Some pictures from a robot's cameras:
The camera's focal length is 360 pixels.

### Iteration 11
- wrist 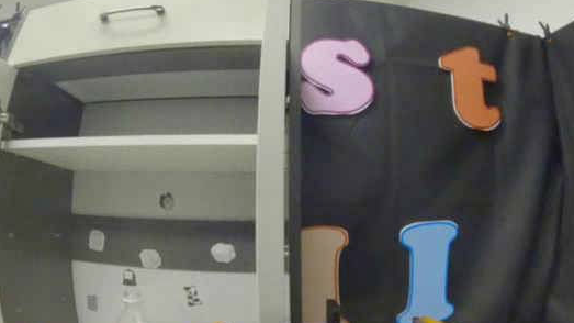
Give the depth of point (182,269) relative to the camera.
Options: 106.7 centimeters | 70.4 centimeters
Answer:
70.4 centimeters
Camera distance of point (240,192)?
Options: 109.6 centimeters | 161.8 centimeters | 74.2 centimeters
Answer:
74.2 centimeters

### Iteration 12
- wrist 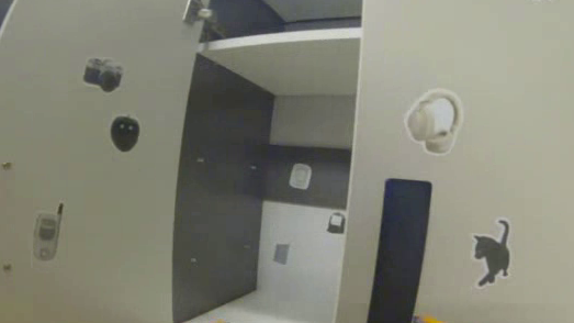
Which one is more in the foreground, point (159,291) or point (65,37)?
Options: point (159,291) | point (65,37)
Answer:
point (65,37)

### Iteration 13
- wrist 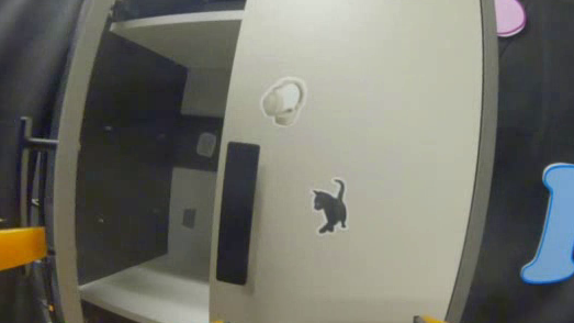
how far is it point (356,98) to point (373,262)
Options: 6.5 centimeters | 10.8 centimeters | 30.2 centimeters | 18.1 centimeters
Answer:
18.1 centimeters
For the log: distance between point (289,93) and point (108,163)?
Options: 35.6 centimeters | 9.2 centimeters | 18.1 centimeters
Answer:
35.6 centimeters
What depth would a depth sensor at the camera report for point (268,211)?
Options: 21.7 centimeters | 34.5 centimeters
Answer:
34.5 centimeters
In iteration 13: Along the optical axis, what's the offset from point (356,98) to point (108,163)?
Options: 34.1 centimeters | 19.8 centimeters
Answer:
19.8 centimeters
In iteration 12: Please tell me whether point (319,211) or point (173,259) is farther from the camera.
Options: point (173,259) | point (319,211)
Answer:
point (319,211)
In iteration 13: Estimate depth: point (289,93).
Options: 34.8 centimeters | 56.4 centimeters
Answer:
34.8 centimeters
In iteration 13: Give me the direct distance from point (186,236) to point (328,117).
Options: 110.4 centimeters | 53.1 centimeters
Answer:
53.1 centimeters
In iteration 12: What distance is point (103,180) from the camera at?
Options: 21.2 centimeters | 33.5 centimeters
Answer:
33.5 centimeters
